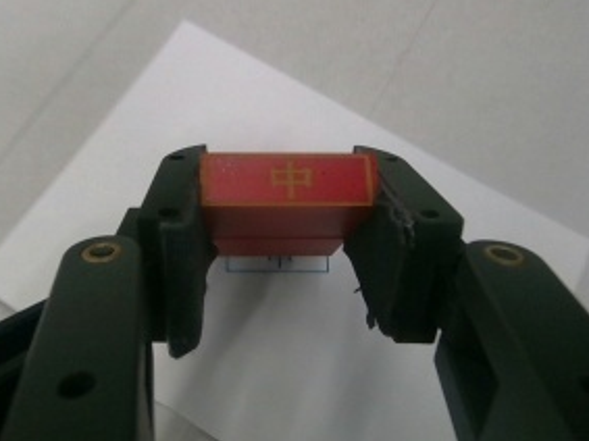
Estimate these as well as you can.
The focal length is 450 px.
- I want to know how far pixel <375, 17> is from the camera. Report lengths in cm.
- Maybe 16.4 centimeters.
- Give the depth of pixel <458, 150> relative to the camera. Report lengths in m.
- Close to 0.153 meters.
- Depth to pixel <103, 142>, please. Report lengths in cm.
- Roughly 13.5 centimeters from the viewpoint.
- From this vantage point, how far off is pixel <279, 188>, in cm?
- Close to 9.6 centimeters.
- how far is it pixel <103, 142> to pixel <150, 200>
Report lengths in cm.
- It comes to 6.4 centimeters.
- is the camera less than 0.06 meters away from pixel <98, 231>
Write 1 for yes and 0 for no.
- 0
